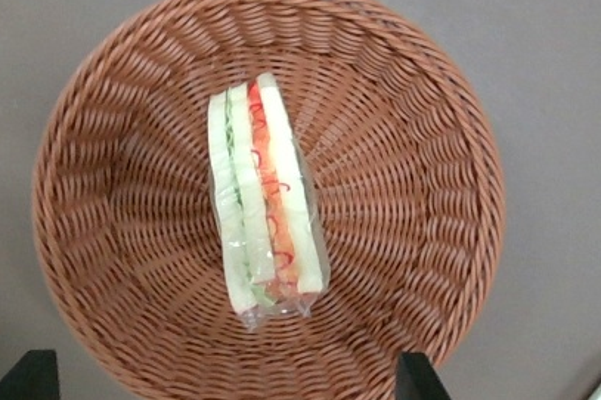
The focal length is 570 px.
> Is the basket near <124, 259> to the gripper's left or to its right? Tell me briefly.
Hmm, left.
> Determine the axial distance between the fingertips and the sandwich near <266, 197>. (Unit: meters) Round it. Tell me briefly.
Something like 0.15 metres.
> From this vantage point, how far off is the basket near <124, 259>, in meters? Round it. Tell me briefly.
That's 0.41 metres.
> Does the extended centerline of the gripper come within 0.041 metres of the sandwich near <266, 197>? Answer yes or no.
yes
